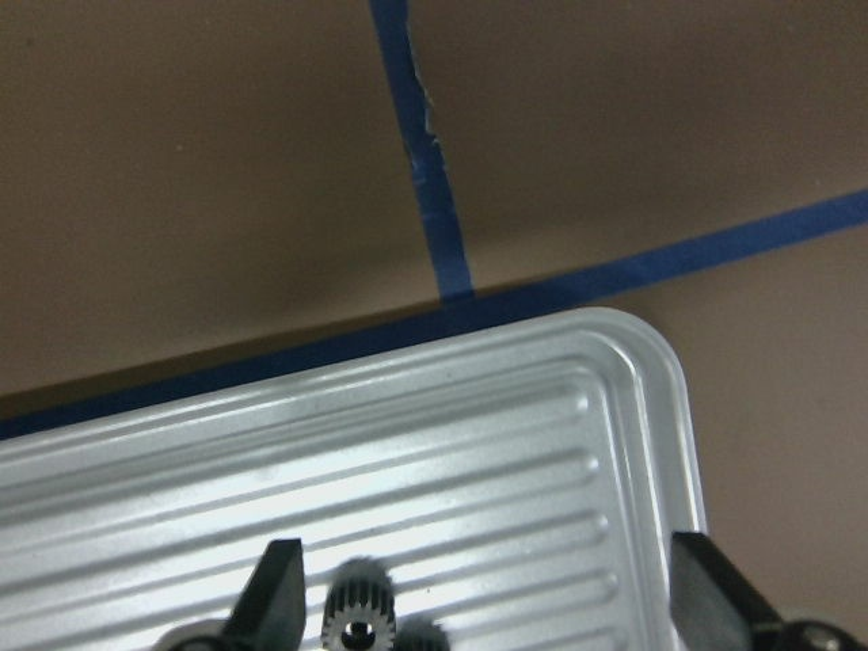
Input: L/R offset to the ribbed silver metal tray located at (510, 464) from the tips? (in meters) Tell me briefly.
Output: 0.010 m right, approximately.
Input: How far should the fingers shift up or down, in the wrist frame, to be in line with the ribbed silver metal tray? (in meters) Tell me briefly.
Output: Nudge it 0.013 m up.
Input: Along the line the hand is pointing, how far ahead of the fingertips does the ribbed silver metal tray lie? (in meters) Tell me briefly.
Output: Roughly 0.028 m.
